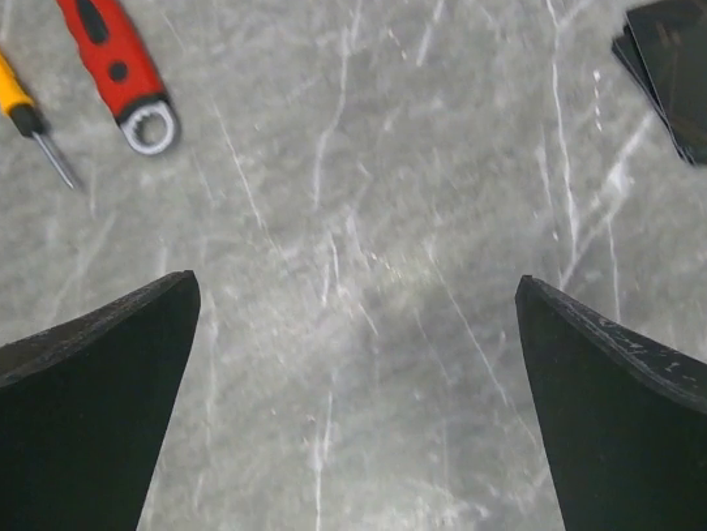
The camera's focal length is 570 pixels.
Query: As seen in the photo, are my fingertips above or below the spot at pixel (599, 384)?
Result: above
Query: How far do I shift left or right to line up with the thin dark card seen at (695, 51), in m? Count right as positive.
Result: 0.180
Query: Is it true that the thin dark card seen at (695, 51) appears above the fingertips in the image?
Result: yes
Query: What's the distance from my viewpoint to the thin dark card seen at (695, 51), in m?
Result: 0.309
